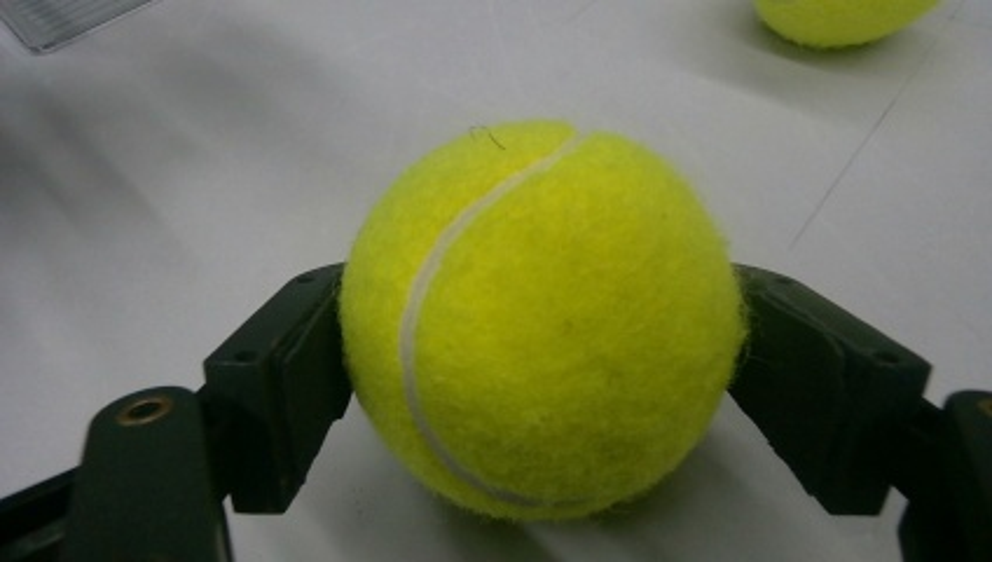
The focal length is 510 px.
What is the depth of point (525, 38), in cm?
20.6
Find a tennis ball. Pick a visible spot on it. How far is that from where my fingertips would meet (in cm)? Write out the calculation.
Where the fingertips would meet: pixel (535, 310), depth ≈ 11.2 cm
Tennis ball: pixel (541, 321), depth ≈ 5.9 cm
Ahead = object depth − fingertip depth = 5.9 − 11.2 = -5.3 cm
Right of the fingertips ≈ -0.3 cm
Down from the fingertips ≈ -0.2 cm
Straight-line distance = √(ahead² + right² + down²) = √((-5.3)² + (-0.3)² + (-0.2)²) = 5.3 cm
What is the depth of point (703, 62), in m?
0.185
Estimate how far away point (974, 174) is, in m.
0.142
